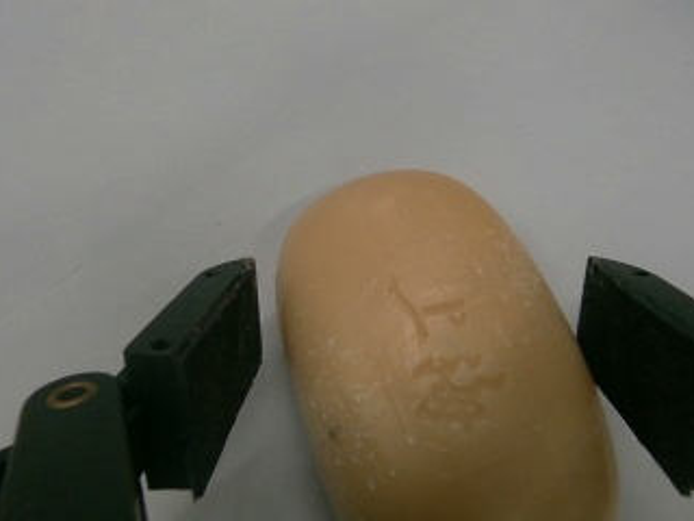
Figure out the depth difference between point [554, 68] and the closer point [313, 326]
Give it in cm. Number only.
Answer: 5.2
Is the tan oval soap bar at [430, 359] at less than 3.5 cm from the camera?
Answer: no
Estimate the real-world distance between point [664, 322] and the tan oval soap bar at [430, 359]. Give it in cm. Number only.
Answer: 3.8
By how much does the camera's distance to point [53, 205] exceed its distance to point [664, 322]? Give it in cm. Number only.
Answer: 6.5
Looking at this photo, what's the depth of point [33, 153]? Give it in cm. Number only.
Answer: 14.1
